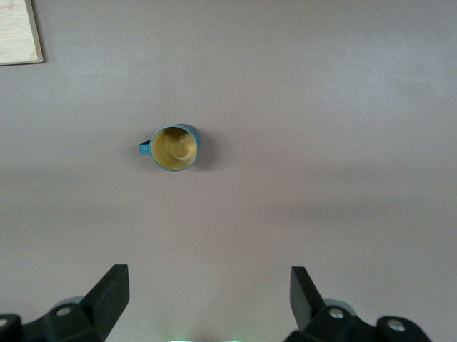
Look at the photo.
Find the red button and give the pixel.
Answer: I don't see a red button.
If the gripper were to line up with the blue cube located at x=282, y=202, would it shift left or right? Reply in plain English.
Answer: This image doesn't seem to have a blue cube in it.
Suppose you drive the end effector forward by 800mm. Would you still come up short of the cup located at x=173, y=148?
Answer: no
